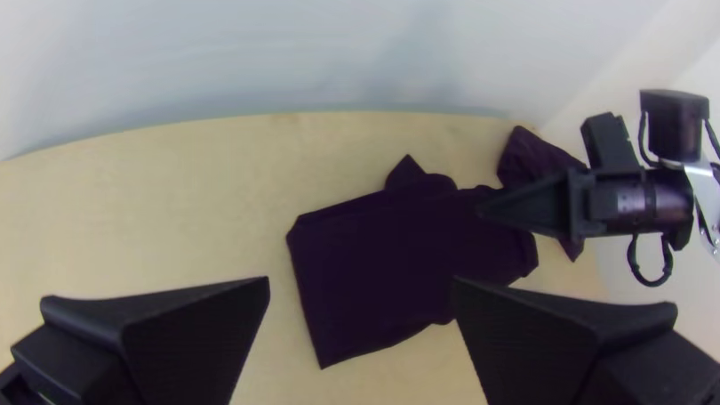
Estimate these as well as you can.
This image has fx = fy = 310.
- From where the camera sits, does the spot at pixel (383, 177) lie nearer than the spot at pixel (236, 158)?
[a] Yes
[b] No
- b
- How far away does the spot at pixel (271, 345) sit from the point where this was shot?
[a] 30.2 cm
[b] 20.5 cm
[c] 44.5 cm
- a
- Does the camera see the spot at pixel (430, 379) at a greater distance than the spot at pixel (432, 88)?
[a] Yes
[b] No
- b
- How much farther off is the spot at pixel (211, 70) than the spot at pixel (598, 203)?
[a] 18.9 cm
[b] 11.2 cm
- a
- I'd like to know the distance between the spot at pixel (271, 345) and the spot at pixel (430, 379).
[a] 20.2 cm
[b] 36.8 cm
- a
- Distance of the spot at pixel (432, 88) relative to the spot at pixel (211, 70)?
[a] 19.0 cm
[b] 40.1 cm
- b
